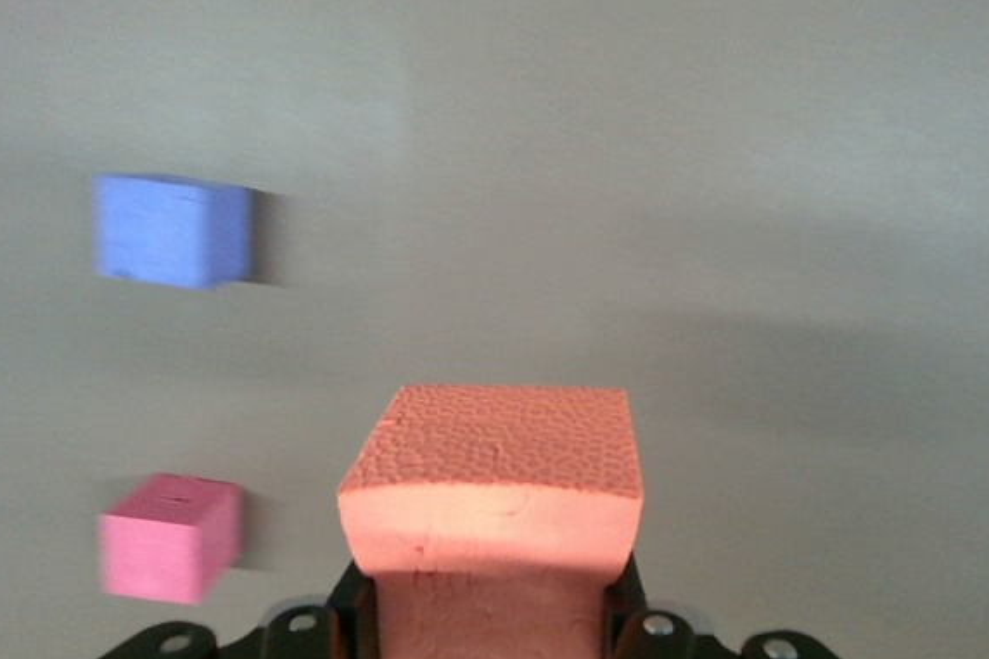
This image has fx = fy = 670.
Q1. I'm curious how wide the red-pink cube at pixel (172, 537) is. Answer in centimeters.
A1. Approximately 9.7 cm

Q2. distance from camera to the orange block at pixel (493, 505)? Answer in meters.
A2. Approximately 0.133 m

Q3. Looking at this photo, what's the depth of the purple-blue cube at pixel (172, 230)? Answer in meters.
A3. Approximately 0.380 m

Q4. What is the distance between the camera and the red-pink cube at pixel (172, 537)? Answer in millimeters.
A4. Approximately 428 mm

